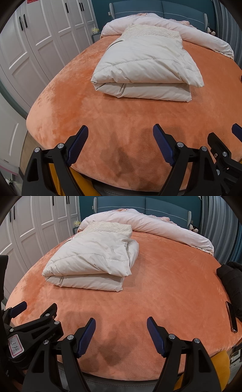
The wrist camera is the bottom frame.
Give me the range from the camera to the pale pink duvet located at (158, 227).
Maybe 68.5 centimeters.
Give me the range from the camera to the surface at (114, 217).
Maybe 73.3 centimeters.
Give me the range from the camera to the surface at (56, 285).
Maybe 24.2 centimeters.
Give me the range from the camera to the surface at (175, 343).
Maybe 6.2 centimeters.
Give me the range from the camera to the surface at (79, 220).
Maybe 146.1 centimeters.
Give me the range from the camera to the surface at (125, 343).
Maybe 14.5 centimeters.
